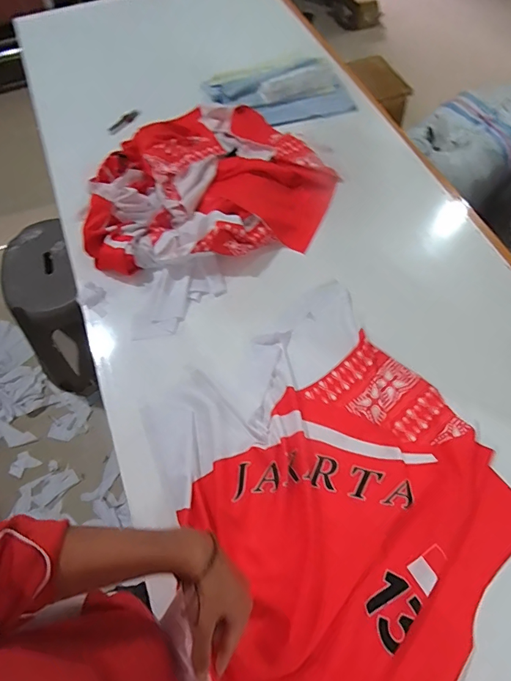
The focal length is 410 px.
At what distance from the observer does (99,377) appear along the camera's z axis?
27.94 inches

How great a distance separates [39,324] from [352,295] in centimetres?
98.7

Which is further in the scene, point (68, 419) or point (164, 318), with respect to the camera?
point (68, 419)

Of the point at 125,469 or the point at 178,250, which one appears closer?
the point at 125,469

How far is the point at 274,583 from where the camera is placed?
54.7 cm

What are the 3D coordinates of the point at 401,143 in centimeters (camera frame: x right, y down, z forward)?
(34.8, -46.8, 97.6)

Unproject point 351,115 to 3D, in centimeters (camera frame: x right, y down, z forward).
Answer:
(23.0, -54.1, 98.7)

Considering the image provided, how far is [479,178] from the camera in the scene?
1.180 meters

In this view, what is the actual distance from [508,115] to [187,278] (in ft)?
3.886

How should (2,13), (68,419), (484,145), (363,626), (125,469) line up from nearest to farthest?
(363,626)
(125,469)
(484,145)
(68,419)
(2,13)

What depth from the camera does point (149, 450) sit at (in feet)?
2.102

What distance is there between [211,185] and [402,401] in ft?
1.739

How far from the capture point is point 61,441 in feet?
4.794

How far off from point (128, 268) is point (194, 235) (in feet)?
0.459

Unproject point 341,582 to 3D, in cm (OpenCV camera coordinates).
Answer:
(11.4, 32.0, 54.3)

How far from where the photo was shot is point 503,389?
64.8 cm

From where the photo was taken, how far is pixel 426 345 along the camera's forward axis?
0.685 metres

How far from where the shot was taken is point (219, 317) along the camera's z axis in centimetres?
74.3

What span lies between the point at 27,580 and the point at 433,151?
1.280m

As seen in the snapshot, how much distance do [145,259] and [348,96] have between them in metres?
0.642

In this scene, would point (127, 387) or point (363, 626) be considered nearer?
point (363, 626)

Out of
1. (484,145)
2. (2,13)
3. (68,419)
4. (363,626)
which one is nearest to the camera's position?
(363,626)

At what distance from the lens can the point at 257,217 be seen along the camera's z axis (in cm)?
77.9
